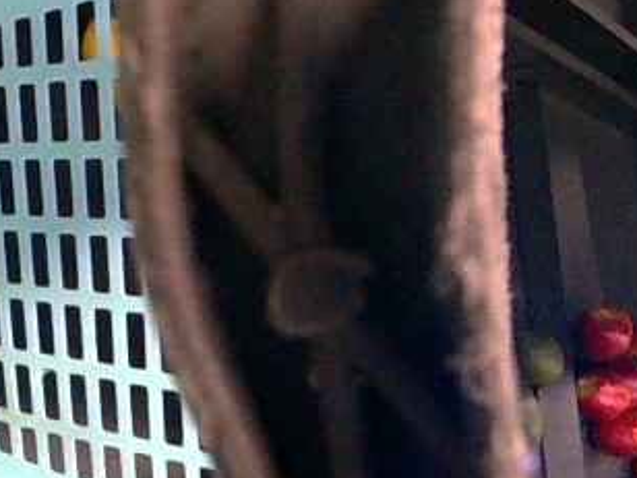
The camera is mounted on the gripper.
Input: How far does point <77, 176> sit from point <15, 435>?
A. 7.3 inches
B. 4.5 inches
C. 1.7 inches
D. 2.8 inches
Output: B. 4.5 inches
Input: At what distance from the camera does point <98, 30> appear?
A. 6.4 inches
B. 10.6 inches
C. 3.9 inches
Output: B. 10.6 inches
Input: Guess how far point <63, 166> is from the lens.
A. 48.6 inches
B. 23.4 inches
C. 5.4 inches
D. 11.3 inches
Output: D. 11.3 inches
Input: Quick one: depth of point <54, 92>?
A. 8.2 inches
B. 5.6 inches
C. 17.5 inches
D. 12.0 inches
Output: D. 12.0 inches
